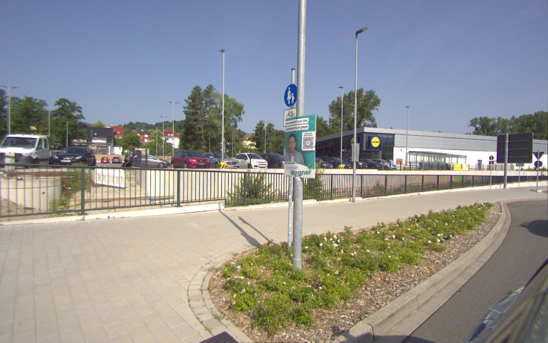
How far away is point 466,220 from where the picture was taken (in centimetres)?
888

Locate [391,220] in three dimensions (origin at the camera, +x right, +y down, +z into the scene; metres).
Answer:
(3.95, 1.63, 9.24)

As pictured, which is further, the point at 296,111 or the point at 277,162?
the point at 277,162

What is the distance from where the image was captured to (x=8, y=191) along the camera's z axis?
1228 centimetres

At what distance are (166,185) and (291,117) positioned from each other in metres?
14.4

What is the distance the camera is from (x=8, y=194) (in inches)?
483

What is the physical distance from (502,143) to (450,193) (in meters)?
16.8

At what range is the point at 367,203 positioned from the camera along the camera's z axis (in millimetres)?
13040

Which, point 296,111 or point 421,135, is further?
point 421,135

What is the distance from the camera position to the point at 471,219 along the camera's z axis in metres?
8.48

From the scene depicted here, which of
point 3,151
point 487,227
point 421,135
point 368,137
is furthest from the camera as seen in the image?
point 421,135

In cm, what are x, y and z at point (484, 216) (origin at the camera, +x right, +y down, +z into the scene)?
(692, 151, 916)

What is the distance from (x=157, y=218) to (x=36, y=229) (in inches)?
100

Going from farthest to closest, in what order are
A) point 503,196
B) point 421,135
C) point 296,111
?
1. point 421,135
2. point 503,196
3. point 296,111

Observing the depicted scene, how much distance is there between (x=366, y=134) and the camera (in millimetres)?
48441

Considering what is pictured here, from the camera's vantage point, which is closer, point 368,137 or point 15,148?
point 15,148

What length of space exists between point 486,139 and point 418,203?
58136mm

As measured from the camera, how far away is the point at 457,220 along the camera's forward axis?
8664 millimetres

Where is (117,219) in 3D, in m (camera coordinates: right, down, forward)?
(-3.95, 1.27, 7.30)

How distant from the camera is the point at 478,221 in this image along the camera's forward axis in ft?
27.8

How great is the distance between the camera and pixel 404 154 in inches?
2019

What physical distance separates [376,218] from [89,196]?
13.7 metres

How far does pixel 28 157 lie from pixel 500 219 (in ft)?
79.9
